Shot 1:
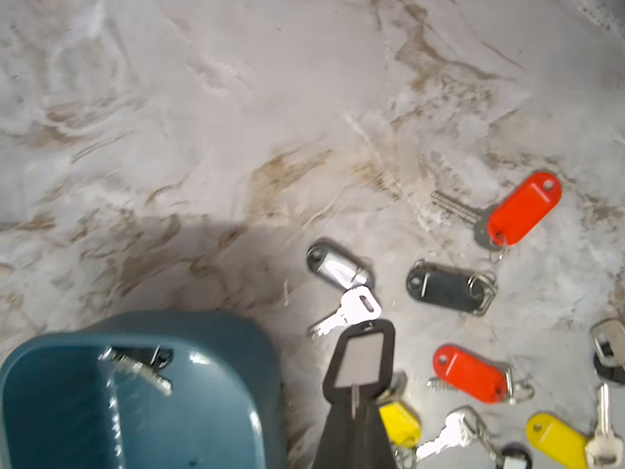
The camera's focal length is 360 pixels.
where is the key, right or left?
Right
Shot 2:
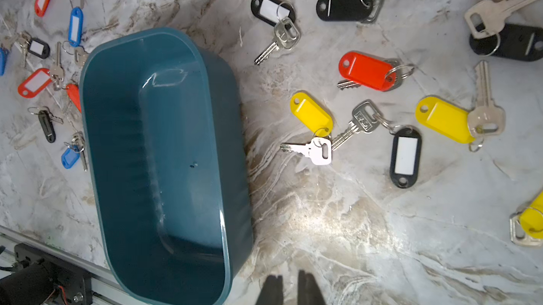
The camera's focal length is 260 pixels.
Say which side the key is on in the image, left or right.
Right
